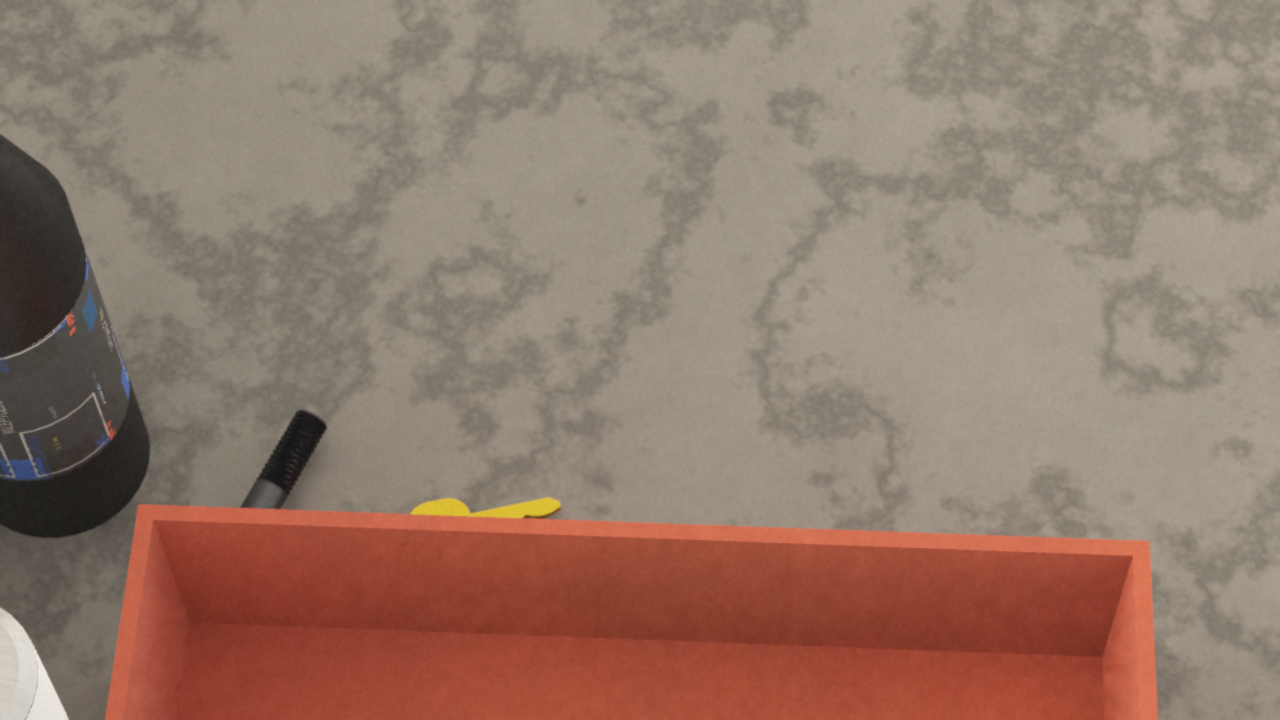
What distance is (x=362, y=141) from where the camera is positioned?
1.00m

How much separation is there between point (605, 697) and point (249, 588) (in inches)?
4.58

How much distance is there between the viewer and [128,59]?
3.359ft

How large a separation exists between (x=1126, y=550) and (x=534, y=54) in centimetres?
30.8

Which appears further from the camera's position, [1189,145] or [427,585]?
[1189,145]

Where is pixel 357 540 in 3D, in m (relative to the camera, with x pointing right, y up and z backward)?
(-0.085, -0.054, -0.851)

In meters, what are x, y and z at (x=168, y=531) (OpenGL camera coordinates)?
(-0.141, -0.051, -0.852)

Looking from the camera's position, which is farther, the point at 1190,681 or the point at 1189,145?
the point at 1189,145

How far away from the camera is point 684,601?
0.88m

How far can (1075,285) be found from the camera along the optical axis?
0.97m

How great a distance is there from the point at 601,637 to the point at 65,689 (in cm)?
17.0

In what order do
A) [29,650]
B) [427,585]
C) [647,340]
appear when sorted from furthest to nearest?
[647,340], [427,585], [29,650]

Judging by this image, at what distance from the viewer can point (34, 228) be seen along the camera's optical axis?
80.6cm

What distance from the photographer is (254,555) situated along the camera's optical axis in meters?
0.86

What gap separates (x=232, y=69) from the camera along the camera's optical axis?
3.349 feet

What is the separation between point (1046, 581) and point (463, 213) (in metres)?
0.26

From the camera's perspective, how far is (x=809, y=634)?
35.14 inches

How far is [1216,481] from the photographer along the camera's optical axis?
3.053 feet

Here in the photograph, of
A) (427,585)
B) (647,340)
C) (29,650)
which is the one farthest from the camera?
(647,340)

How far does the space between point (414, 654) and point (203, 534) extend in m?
0.09

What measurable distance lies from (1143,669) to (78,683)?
0.33 m

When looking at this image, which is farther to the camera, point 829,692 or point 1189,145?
point 1189,145

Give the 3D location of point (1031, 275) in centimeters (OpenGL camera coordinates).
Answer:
(13.4, 2.9, -97.2)
